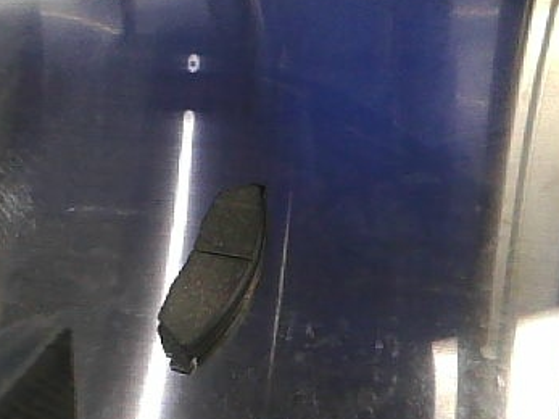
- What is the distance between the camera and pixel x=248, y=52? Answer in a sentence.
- The camera sees pixel x=248, y=52 at a depth of 54.1 centimeters.
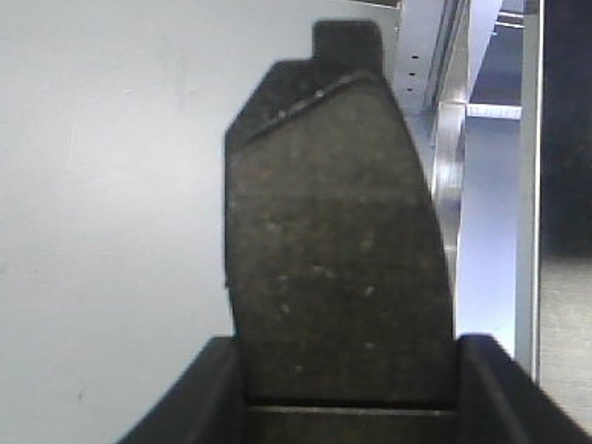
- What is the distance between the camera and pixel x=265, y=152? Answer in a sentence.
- The camera sees pixel x=265, y=152 at a depth of 11.6 centimeters.
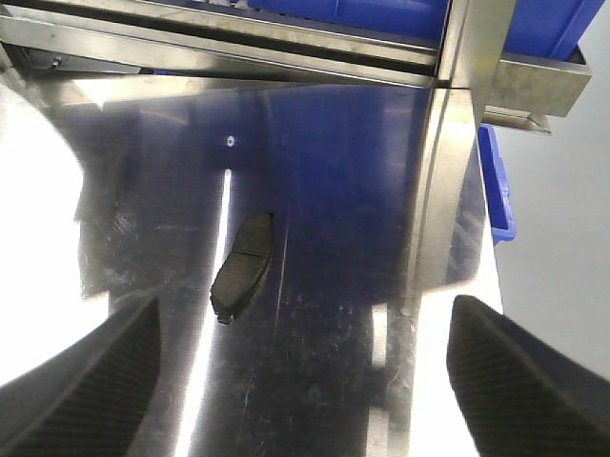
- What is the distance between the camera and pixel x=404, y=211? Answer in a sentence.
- The camera sees pixel x=404, y=211 at a depth of 46.1 centimeters.
